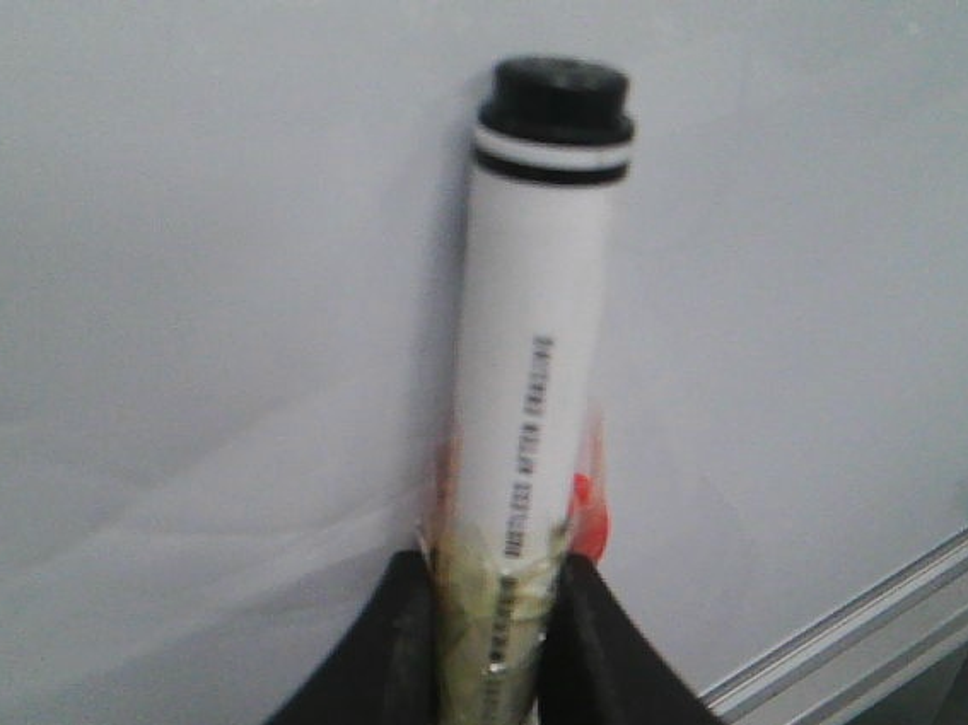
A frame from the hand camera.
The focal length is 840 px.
<question>Gripper-to-white marker pen at column 553, row 128 alignment offset, please.</question>
<answer>You point straight at the white marker pen at column 553, row 128 after moving 0.006 meters to the right and 0.066 meters up.</answer>
